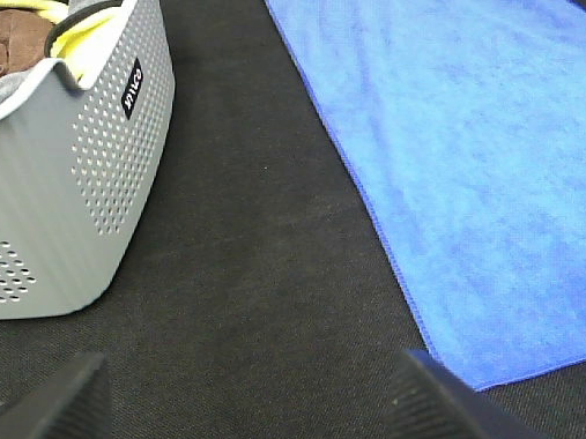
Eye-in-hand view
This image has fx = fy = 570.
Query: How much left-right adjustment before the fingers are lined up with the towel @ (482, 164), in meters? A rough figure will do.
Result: Right 0.21 m.
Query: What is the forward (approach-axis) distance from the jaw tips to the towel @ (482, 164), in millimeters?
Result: 388 mm.
